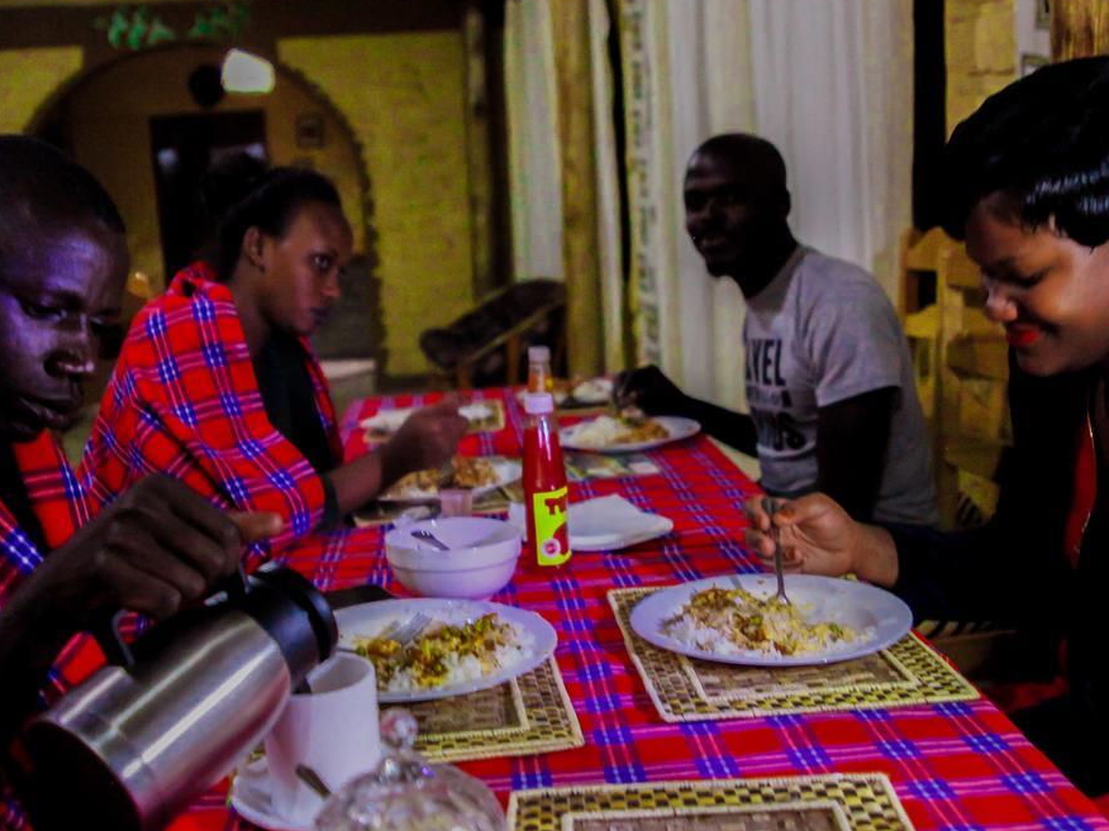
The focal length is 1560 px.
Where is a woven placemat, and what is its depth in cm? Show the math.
Pixel: (785, 684)
Edge pixels: (639, 672), (976, 692)
Size in pixels = √((976 - 639)² + (692 - 672)²) = 338 px
Real size ≈ 30.3 cm
Depth = focal length × real size / size in pixels = 1560 × 30.3 / 338 = 139.8 cm
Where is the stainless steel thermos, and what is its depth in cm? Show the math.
Pixel: (179, 705)
Edge pixels: (58, 796), (322, 595)
Size in pixels = √((322 - 58)² + (796 - 595)²) = 332 px
Real size ≈ 22.9 cm
Depth = focal length × real size / size in pixels = 1560 × 22.9 / 332 = 107.6 cm
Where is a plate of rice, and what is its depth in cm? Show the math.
Pixel: (772, 620)
Edge pixels: (629, 620), (912, 620)
Size in pixels = 912 - 629 = 283 px
Real size ≈ 27.4 cm
Depth = focal length × real size / size in pixels = 1560 × 27.4 / 283 = 151.0 cm
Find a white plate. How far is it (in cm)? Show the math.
Pixel: (807, 595)
Edge pixels: (631, 617), (913, 617)
Size in pixels = 913 - 631 = 282 px
Real size ≈ 28.4 cm
Depth = focal length × real size / size in pixels = 1560 × 28.4 / 282 = 157.1 cm
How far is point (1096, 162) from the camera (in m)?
1.42
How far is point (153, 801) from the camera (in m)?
1.05
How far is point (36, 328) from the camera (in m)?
1.33
